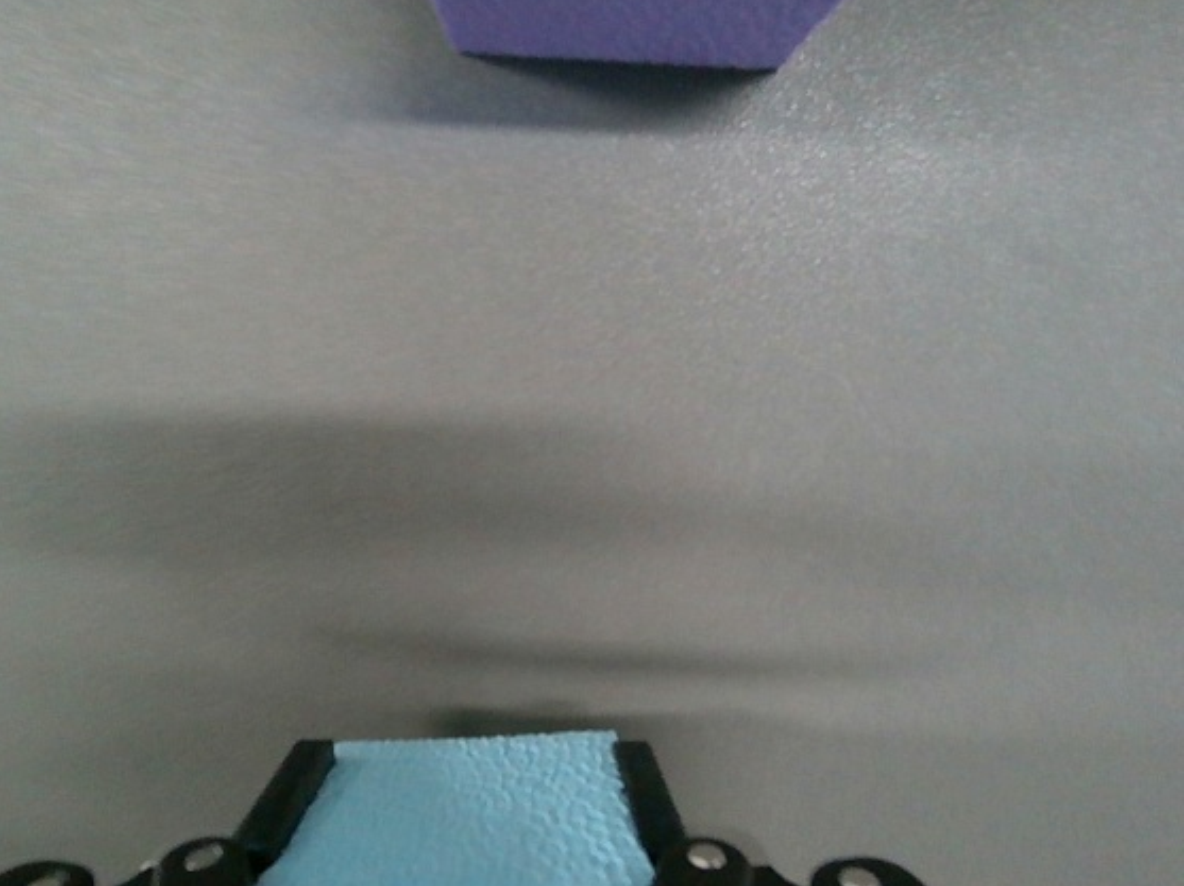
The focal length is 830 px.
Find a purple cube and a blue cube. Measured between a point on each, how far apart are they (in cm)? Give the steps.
Purple cube: at (632, 26), depth ~ 13.4 cm
Blue cube: at (455, 872), depth ~ 11.4 cm
Difference across the image ~ 13.2 cm
Depth difference = 13.4 - 11.4 = 2.0 cm
Total distance = sqrt(difference across the image**2 + depth difference**2) = sqrt(13.2**2 + 2.0**2) = 13.4 cm
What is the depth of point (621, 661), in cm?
18.0
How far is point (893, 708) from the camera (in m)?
0.179
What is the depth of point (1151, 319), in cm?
15.8
